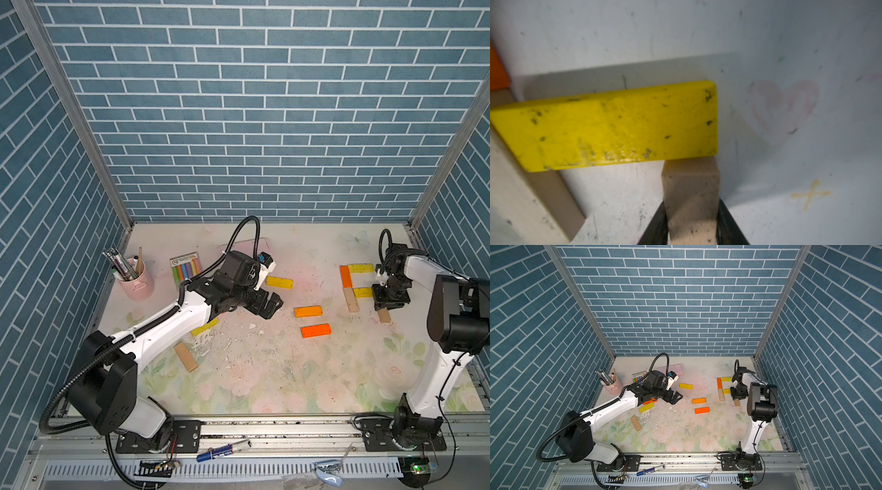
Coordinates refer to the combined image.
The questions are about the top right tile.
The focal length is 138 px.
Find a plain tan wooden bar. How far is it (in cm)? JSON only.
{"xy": [691, 180], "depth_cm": 6.7}
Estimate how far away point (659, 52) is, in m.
0.06
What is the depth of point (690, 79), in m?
0.06
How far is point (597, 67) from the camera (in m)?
0.06
